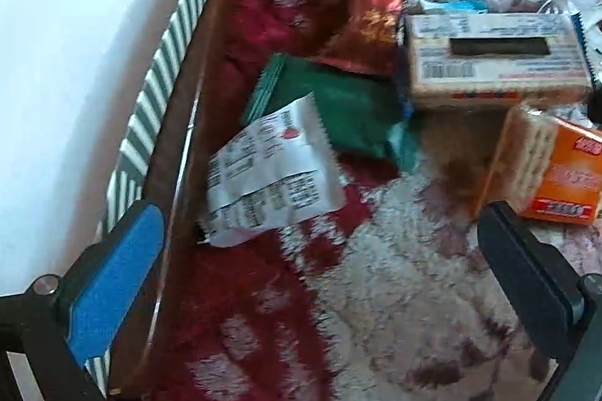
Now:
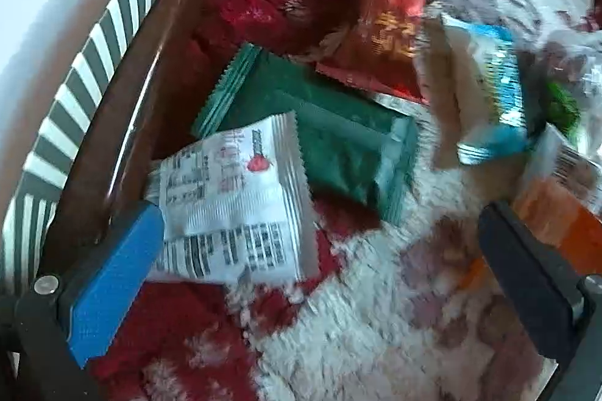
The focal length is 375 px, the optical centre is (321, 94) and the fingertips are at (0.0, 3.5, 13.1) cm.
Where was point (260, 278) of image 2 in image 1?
[302, 214]
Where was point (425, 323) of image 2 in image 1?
[453, 252]
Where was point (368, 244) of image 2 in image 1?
[390, 191]
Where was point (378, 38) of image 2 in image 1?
[365, 30]
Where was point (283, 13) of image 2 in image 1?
[293, 28]
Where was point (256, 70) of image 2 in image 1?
[285, 71]
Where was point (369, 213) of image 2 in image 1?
[387, 165]
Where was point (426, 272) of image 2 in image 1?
[444, 207]
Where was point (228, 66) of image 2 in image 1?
[263, 71]
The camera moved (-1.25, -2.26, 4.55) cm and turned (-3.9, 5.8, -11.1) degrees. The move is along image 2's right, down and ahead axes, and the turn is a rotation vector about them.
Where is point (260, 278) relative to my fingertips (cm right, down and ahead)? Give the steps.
In image 1: (302, 214)
Lens distortion: too large to triangulate
Depth by eye ≈ 11.4 cm
Right of the camera ≈ -2.1 cm
Down from the camera ≈ 6.2 cm
From the fingertips = (right, down, depth) − fingertips = (-2.1, 6.2, 11.4) − (0.0, 3.5, 13.1) = (-2.1, 2.7, -1.7) cm
If I closed now, would that point be between the fingertips? no
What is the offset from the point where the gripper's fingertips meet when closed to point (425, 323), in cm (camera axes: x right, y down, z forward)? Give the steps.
In image 1: (453, 252)
Lens distortion: too large to triangulate
Depth by eye ≈ 14.2 cm
Right of the camera ≈ 4.7 cm
Down from the camera ≈ 10.4 cm
From the fingertips = (right, down, depth) − fingertips = (4.7, 10.4, 14.2) − (0.0, 3.5, 13.1) = (4.7, 6.9, 1.1) cm
If I closed now, would that point be between the fingertips? no
